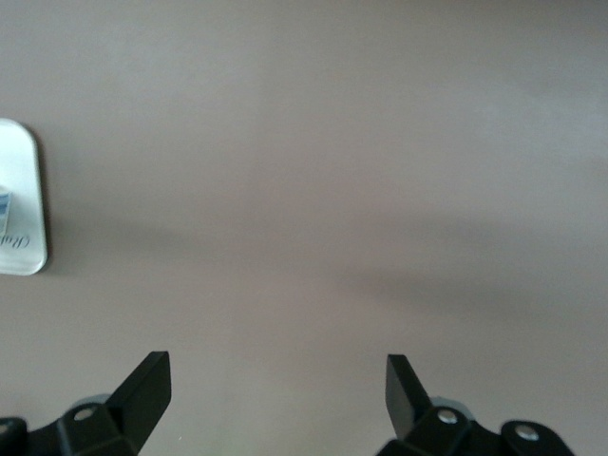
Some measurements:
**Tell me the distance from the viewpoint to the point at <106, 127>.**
489 mm

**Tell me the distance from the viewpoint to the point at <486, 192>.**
492 mm

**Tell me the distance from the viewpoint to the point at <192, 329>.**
565 mm

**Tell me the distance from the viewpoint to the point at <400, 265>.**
523 mm

